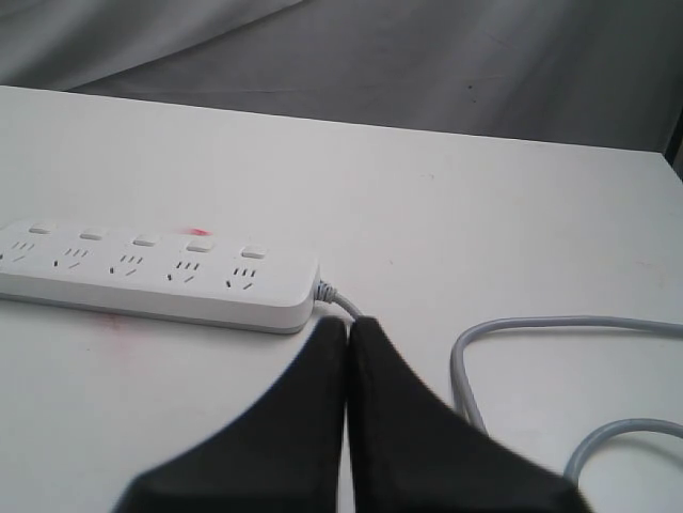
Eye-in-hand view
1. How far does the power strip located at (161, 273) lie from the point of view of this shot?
38.1 cm from the camera.
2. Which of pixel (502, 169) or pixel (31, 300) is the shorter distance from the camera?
Pixel (31, 300).
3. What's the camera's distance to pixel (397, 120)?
Depth: 125.1 cm.
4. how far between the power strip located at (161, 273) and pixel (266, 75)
92.7 cm or so.
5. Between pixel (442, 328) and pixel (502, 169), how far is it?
Approximately 28.6 cm.
